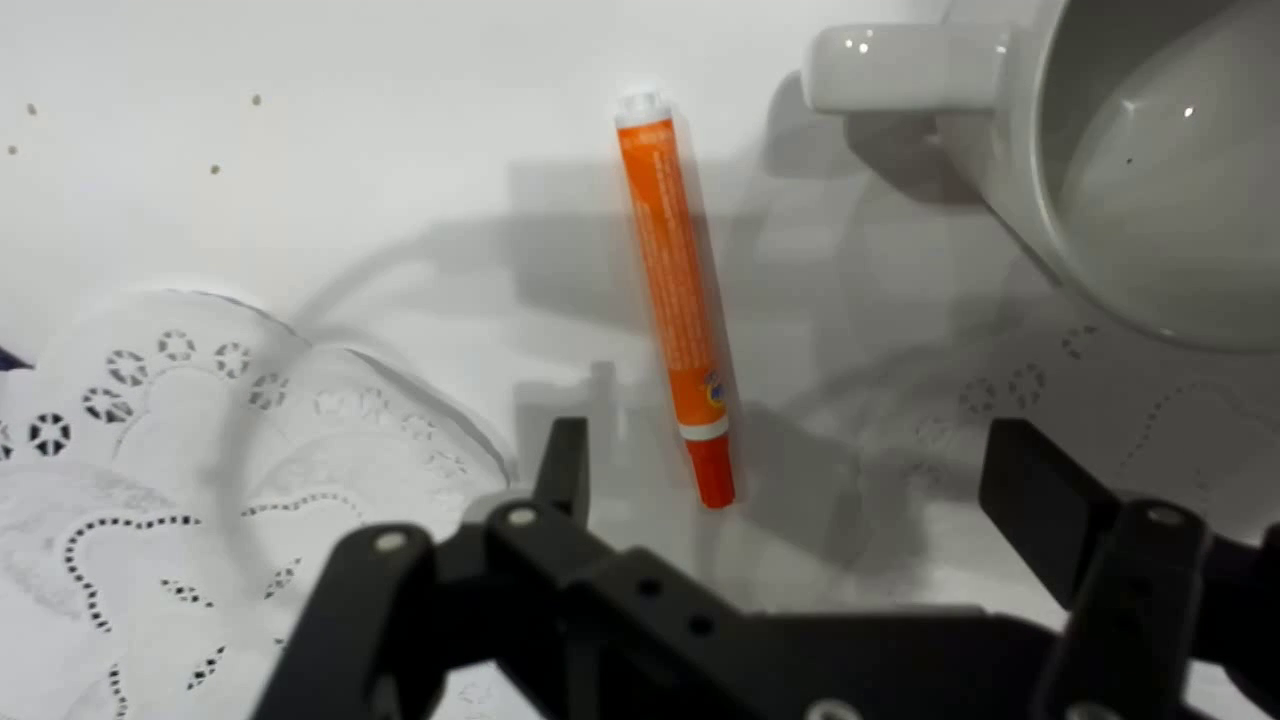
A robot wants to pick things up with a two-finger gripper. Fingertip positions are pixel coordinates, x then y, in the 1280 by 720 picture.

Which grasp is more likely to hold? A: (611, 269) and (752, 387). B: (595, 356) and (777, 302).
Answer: B

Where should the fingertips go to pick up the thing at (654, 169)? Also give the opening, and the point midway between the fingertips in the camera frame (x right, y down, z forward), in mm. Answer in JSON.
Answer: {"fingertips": [[624, 334], [745, 312]], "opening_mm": 39, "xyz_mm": [12, -13, 230]}

